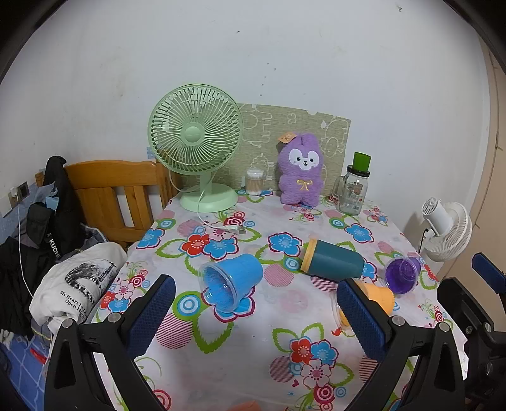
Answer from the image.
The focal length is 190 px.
For someone standing across from the camera and looking straight back at it, is the green fan to the left or right of the purple plush? right
If the green fan tows the purple plush behind it, which way is the pair heading in the image, right or left? left
If a slot were just wide enough for the purple plush to pass through, could the blue cup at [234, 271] pass through it too? yes
When packing a bag, which of the purple plush or the blue cup is the bulkier item to fit in? the purple plush
